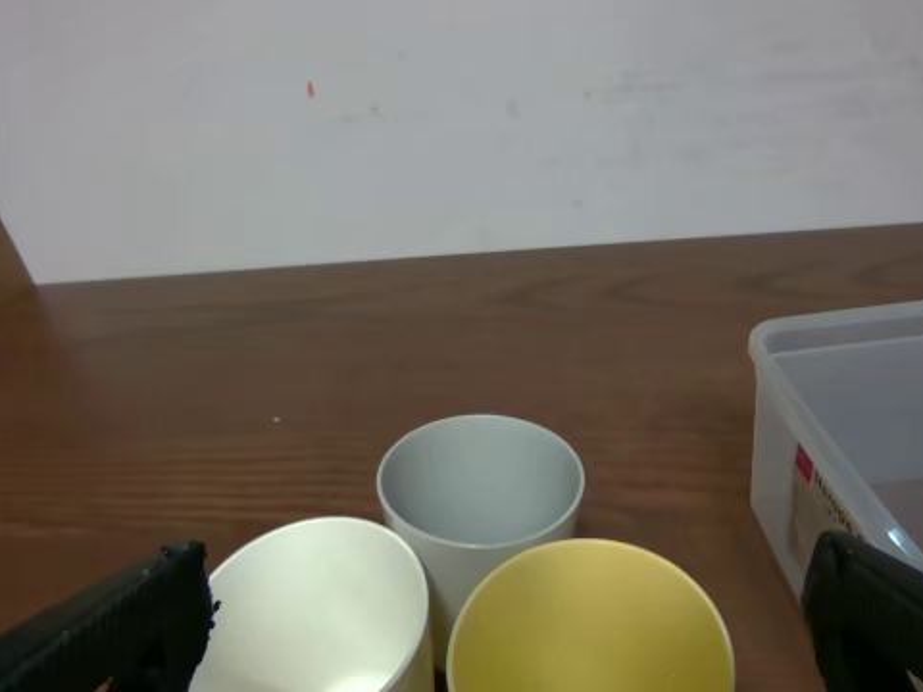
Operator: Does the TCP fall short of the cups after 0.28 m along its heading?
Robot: No.
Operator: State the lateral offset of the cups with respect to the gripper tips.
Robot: Left: 0.007 m.
